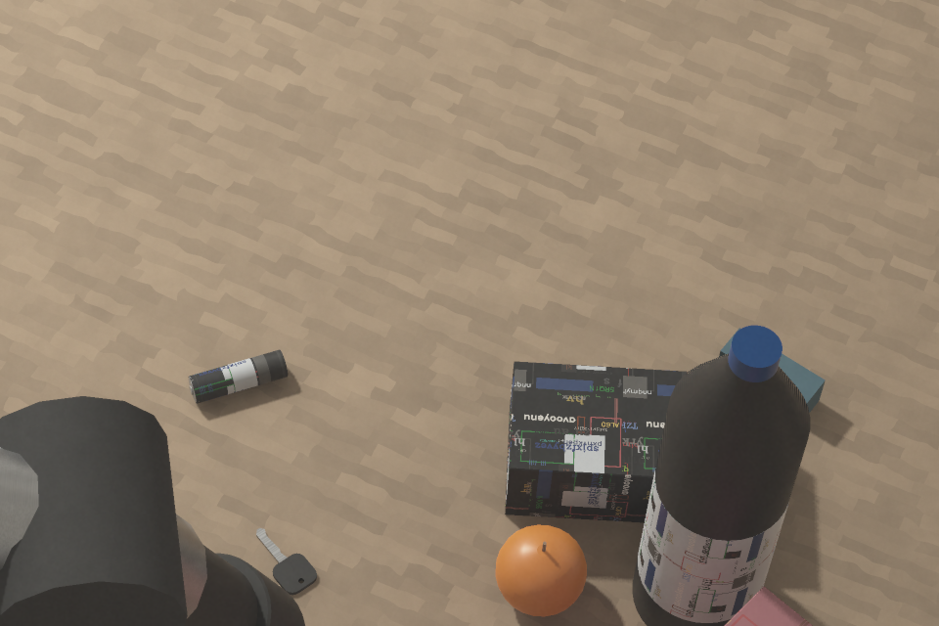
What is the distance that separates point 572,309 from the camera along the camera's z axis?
5.686 feet

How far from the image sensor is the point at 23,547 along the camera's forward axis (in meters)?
1.042

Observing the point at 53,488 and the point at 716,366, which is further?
the point at 716,366

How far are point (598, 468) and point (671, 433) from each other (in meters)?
0.183

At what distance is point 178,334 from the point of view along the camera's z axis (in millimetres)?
1708

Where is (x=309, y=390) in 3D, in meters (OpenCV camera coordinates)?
(-0.118, 0.057, 1.684)

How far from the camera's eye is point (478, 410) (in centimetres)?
167.9

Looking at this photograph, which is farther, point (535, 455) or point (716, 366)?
point (535, 455)

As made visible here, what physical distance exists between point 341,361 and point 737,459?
0.413m

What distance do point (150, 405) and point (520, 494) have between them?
0.930 ft

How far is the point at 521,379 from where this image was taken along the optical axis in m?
1.619

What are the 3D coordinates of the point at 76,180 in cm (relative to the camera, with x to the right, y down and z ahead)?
(-30.6, -10.3, 178.5)

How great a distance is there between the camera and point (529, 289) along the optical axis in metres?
1.742

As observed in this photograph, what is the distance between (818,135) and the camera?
1.837 meters

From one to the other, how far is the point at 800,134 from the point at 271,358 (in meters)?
0.476

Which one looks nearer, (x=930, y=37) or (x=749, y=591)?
(x=749, y=591)

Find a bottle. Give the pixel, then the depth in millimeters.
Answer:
(720,485), 1395 millimeters

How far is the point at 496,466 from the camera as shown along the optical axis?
1.653m

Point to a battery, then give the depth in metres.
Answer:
(238,377), 1.665 metres
